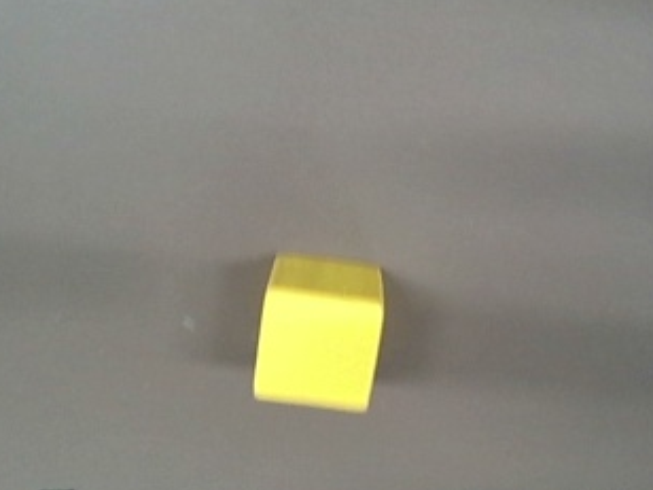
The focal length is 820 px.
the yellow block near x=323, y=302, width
~4.9 centimeters.
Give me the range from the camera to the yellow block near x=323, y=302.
~33.5 centimeters.
